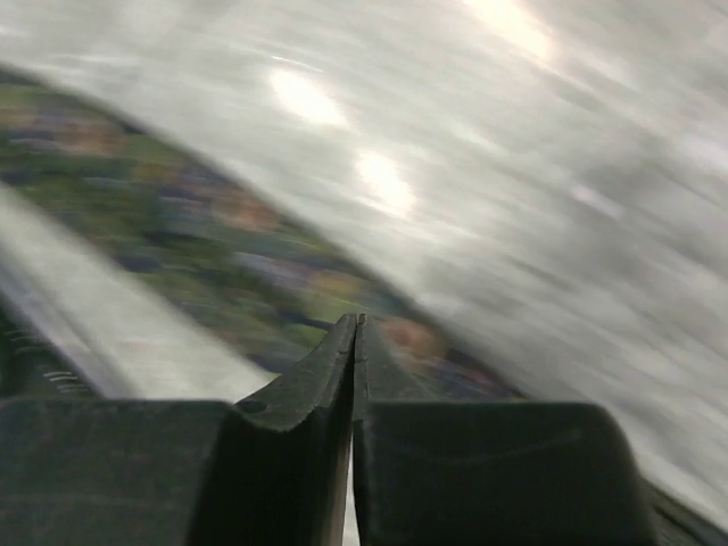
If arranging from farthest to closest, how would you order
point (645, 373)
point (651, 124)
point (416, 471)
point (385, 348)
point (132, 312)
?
1. point (132, 312)
2. point (645, 373)
3. point (651, 124)
4. point (385, 348)
5. point (416, 471)

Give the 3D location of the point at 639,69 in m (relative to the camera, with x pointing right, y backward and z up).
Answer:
(0.083, -0.137, 0.062)

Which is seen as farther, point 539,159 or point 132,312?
point 132,312

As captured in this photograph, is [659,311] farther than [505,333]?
No

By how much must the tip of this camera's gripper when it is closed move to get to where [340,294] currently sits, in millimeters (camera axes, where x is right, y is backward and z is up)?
(-9, -48, 8)

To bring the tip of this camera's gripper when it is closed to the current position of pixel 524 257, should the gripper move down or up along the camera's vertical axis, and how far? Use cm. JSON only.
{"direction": "up", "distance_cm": 2.3}

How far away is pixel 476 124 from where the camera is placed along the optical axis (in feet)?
0.519

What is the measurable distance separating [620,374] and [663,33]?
115 mm

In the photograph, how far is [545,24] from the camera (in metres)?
0.142

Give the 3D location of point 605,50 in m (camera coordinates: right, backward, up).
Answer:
(0.073, -0.139, 0.069)

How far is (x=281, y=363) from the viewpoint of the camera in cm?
21.8

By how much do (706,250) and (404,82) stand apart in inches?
4.62

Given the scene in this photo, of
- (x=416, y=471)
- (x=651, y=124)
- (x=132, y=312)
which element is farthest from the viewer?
(x=132, y=312)

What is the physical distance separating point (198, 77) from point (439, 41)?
10.4cm

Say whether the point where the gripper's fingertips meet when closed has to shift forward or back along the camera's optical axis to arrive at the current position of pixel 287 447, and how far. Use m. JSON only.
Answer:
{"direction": "back", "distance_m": 0.104}

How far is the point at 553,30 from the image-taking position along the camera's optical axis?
14.2cm

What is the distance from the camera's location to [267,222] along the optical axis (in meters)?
0.199

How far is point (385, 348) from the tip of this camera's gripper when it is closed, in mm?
38

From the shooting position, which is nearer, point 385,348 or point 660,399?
point 385,348

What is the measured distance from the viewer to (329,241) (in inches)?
7.55

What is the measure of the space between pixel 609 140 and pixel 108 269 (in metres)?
0.246

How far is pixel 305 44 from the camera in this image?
6.70 inches

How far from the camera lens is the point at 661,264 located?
151 millimetres

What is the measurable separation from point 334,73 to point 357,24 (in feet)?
0.062

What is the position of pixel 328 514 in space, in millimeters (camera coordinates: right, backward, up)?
(-8, -77, -42)

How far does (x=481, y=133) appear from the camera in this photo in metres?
0.158

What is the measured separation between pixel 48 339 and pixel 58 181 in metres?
0.109
